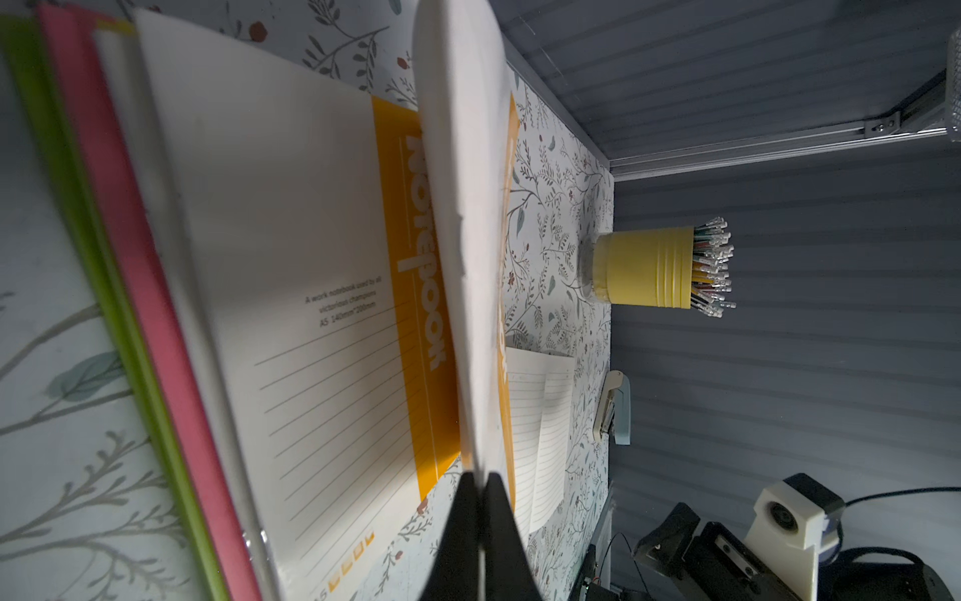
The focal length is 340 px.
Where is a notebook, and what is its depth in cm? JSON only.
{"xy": [538, 374], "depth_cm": 39.8}
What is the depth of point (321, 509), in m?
0.14
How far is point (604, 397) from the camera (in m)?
0.71
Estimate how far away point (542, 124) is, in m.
0.40
